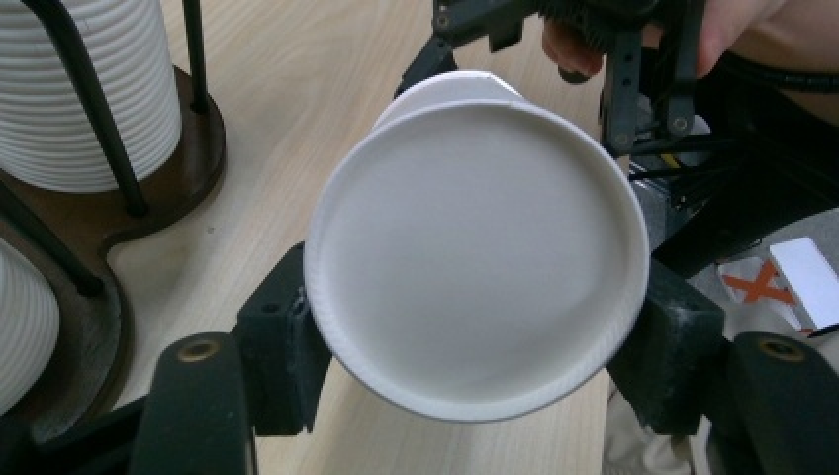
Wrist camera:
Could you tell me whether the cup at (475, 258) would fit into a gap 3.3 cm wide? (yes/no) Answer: no
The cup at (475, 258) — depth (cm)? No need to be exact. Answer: 7 cm
